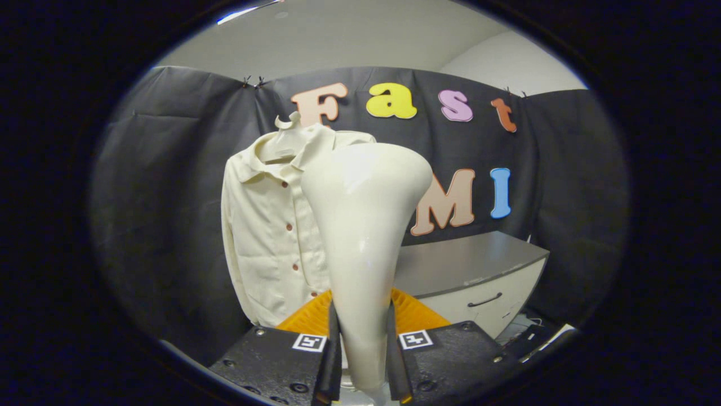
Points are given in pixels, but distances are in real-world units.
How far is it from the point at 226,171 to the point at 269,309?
414 millimetres

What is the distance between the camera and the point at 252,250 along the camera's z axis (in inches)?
13.23

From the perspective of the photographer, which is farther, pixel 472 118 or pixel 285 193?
pixel 472 118

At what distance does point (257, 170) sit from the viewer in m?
0.30

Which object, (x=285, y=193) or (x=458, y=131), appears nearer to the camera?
(x=285, y=193)

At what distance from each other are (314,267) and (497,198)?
963 mm

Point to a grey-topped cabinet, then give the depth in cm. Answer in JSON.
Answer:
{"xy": [467, 265], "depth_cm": 43.7}

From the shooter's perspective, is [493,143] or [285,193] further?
[493,143]

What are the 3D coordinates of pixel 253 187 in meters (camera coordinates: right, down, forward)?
(-0.233, -0.046, 0.322)

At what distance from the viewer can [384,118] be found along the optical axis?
756 mm

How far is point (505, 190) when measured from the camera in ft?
2.61

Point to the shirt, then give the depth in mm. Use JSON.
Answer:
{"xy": [270, 237], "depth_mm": 333}

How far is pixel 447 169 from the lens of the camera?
787 millimetres

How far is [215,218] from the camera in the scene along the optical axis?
1.632 feet

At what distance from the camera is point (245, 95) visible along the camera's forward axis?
2.034 feet

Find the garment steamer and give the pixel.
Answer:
[363,242]

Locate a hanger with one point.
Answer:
(287,121)

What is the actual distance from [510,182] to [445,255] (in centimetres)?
71.2

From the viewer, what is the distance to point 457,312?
35.0 cm

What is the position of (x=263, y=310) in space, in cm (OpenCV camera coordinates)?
(-27.8, 32.2, 35.2)

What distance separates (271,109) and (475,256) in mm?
1180
